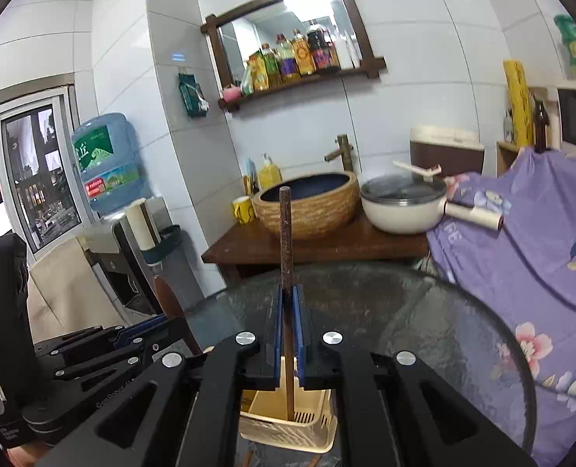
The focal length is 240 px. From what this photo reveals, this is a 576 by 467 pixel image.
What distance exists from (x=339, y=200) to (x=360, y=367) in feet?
2.238

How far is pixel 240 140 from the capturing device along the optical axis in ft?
3.656

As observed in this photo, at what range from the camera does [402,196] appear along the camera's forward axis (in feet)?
1.989

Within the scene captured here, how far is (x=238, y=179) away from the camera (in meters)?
1.163

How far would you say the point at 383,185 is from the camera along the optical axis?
0.712 metres

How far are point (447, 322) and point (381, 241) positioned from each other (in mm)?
350

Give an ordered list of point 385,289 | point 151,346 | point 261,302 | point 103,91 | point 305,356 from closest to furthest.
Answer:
point 305,356, point 151,346, point 385,289, point 261,302, point 103,91

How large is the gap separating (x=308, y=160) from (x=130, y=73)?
36.30 inches

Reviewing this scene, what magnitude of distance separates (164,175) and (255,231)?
44.6cm

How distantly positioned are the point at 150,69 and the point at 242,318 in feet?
3.086

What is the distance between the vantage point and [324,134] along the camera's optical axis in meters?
0.986

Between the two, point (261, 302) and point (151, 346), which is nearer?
point (151, 346)

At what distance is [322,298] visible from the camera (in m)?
0.521

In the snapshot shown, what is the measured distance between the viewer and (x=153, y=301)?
2.705 ft

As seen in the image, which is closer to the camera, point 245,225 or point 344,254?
point 344,254

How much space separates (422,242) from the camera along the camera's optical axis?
0.599 metres

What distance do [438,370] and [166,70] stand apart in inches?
47.02

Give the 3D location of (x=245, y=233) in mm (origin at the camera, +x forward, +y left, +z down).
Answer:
(983, 177, 1)

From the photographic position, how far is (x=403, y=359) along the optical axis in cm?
6.3

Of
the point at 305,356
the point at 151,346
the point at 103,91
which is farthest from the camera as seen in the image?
the point at 103,91

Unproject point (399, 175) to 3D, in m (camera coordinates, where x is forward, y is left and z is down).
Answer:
(0.748, -0.389, -0.201)

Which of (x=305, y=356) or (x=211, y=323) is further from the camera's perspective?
(x=211, y=323)

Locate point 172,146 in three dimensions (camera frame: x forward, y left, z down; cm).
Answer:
(77.6, 43.3, -32.3)
